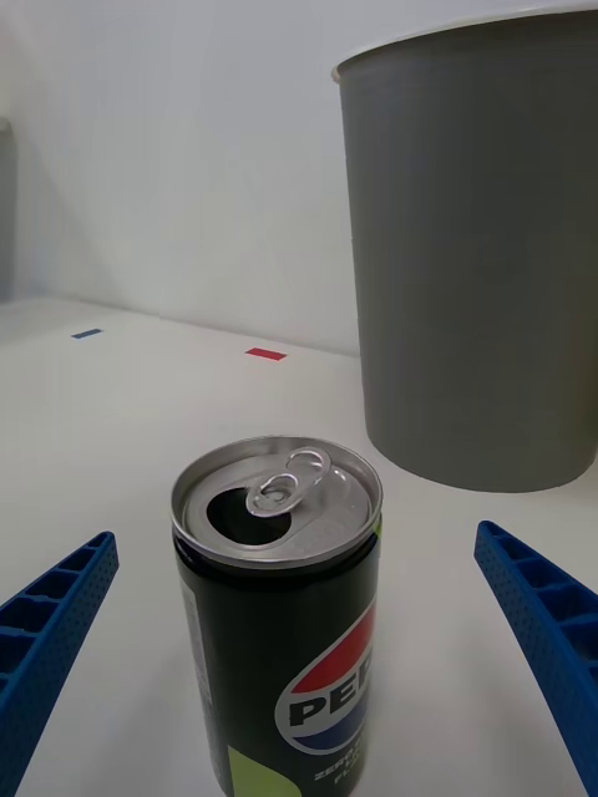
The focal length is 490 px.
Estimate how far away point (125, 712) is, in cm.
17.3
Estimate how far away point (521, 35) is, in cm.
18.0
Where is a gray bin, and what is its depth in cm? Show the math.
Pixel: (486, 274)
Edges: (466, 25), (466, 488)
Size in pixels = 488 - 25 = 463 px
True size ≈ 22.6 cm
Distance from the camera = focal length · true size / size in pixels = 490 · 22.6 / 463 = 23.9 cm
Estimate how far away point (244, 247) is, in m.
0.548
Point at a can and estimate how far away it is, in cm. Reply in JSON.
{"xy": [280, 609], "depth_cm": 10.2}
